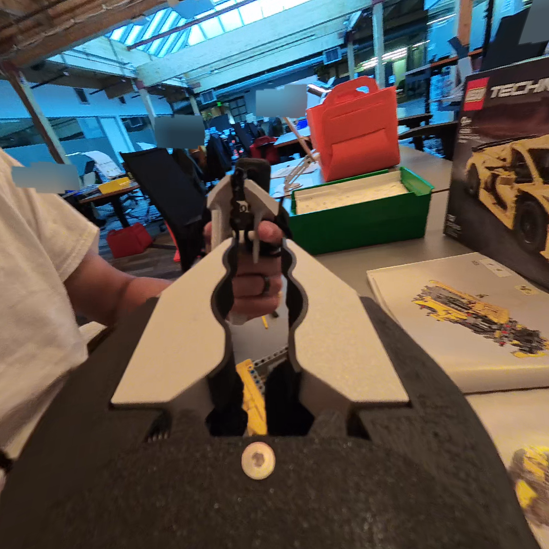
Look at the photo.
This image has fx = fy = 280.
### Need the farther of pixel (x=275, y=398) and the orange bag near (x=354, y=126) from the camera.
Farther: the orange bag near (x=354, y=126)

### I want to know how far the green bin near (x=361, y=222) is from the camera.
About 55.9 centimeters.

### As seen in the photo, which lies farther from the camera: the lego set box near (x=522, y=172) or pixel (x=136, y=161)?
Pixel (x=136, y=161), I'd say.

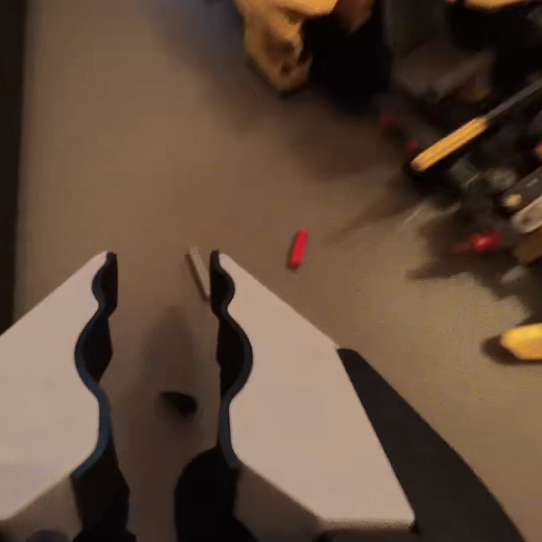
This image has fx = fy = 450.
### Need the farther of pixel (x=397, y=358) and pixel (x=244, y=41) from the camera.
Farther: pixel (x=244, y=41)

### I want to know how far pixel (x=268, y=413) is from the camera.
About 7.9 centimeters.

